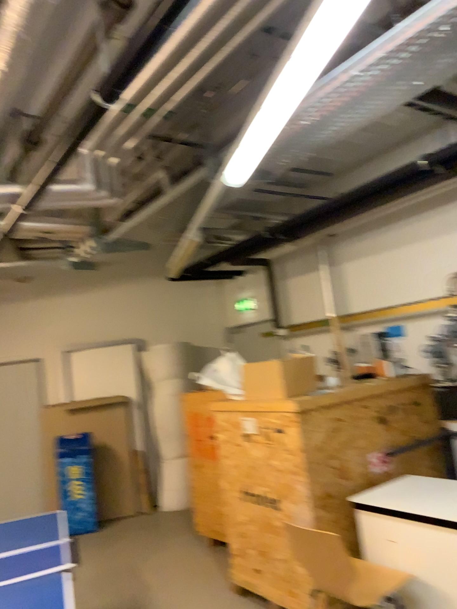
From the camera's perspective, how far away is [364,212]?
4215mm

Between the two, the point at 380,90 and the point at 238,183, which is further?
the point at 238,183

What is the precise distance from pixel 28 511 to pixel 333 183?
141 inches

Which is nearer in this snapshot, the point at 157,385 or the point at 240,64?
the point at 240,64

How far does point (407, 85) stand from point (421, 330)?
2659mm

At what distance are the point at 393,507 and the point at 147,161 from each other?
10.0 feet

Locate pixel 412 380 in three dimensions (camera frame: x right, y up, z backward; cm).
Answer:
(133, -60, -366)

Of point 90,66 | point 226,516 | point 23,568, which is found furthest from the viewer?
point 226,516

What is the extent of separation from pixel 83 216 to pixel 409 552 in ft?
11.3

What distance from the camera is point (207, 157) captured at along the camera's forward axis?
180 inches

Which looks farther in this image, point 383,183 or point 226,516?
point 383,183

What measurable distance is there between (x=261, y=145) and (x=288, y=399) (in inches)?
65.5

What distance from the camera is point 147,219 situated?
13.2ft

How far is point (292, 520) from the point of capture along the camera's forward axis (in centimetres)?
326

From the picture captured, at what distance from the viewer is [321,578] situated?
8.17ft

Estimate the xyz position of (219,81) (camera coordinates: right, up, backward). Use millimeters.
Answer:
(-50, 1285, -2998)

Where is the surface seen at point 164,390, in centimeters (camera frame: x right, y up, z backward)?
(-62, -91, -498)

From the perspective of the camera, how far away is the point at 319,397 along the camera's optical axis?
11.0 ft

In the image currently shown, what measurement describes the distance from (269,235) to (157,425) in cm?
216

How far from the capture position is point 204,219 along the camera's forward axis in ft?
13.0

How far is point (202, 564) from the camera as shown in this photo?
4180mm

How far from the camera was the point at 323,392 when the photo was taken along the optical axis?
11.1 feet

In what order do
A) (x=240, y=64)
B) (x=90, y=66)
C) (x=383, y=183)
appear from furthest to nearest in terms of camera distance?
(x=383, y=183) > (x=90, y=66) > (x=240, y=64)
